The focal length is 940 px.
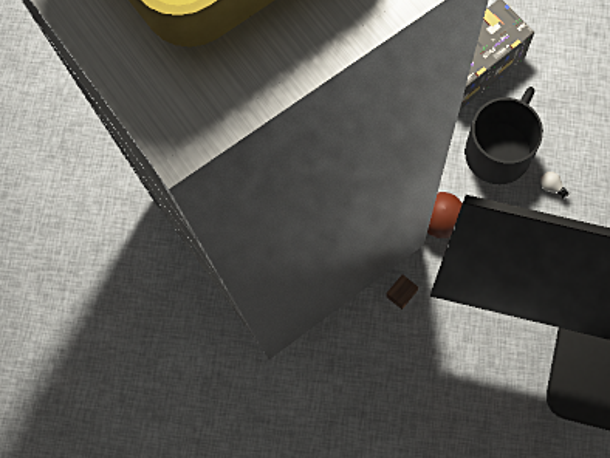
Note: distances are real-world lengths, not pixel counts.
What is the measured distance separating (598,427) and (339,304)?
0.332 meters

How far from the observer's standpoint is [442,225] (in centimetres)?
110.7

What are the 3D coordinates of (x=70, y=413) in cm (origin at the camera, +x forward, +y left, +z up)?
(111.7, 27.4, -21.6)

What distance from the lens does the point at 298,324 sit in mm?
1057

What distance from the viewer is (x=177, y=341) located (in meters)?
1.135

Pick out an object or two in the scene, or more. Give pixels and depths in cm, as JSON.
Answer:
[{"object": "block", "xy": [401, 291], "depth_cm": 111.5}, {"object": "mug", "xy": [503, 140], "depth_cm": 118.2}]

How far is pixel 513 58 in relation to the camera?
46.31 inches

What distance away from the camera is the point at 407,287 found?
1116 mm

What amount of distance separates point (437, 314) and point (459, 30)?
0.580m

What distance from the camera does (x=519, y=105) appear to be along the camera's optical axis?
112.5 cm

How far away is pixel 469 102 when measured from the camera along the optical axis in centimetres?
120.3

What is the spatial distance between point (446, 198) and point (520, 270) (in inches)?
11.17

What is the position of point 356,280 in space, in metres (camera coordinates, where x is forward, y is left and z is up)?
(1.068, -0.059, -0.059)

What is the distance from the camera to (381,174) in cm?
76.5
